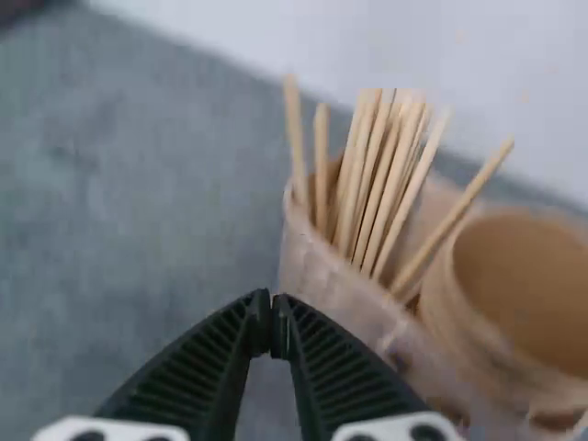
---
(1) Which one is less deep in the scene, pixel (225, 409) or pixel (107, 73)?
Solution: Pixel (225, 409)
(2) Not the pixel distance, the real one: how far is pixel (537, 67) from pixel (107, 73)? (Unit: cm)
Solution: Approx. 41.6 cm
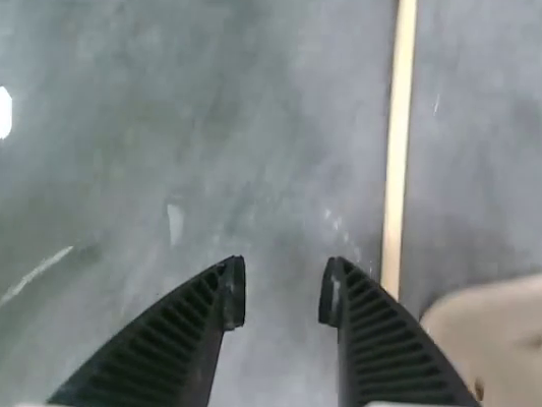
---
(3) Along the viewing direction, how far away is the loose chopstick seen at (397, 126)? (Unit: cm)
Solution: Approx. 15.1 cm
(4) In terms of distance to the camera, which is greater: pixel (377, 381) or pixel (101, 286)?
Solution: Pixel (101, 286)
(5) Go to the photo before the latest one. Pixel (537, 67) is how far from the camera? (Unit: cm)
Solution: Approx. 35.0 cm
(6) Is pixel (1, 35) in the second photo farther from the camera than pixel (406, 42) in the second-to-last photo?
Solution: No
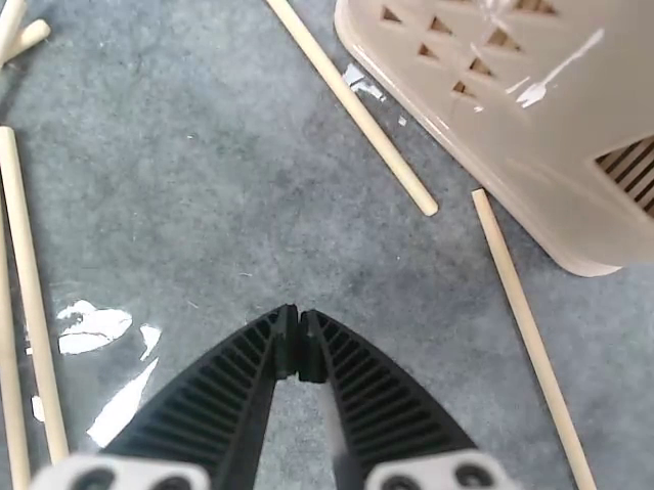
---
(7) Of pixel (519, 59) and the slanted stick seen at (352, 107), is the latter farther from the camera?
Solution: Yes
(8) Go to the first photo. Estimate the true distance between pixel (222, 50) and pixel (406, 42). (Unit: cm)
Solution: Approx. 21.8 cm
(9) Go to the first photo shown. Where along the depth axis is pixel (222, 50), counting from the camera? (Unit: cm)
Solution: Approx. 48.7 cm
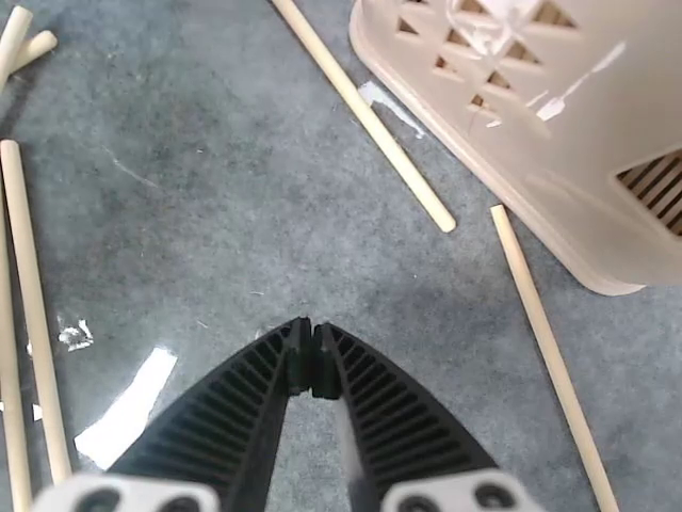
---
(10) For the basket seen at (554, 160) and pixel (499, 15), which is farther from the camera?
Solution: The basket seen at (554, 160)
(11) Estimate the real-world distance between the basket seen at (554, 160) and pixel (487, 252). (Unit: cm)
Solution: Approx. 5.0 cm
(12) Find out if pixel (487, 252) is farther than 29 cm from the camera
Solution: No
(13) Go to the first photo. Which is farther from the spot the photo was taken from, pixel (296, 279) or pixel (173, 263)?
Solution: Pixel (173, 263)
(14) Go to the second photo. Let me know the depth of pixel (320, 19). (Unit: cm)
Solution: Approx. 14.4 cm
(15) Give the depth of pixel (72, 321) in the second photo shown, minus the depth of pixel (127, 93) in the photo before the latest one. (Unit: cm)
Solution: -2.3 cm
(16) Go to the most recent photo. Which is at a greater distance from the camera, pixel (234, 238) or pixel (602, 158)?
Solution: Pixel (234, 238)
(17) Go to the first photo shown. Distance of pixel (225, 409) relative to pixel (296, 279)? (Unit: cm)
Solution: Approx. 12.6 cm
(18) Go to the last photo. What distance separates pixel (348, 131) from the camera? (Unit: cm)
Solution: Approx. 17.6 cm
